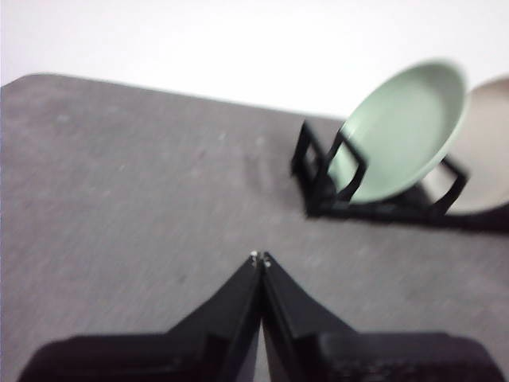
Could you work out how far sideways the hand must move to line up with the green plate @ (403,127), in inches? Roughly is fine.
7 inches to the right

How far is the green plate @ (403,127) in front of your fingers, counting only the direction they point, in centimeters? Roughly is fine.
35 centimeters

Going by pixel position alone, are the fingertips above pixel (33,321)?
yes

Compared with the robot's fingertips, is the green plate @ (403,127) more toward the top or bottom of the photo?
top

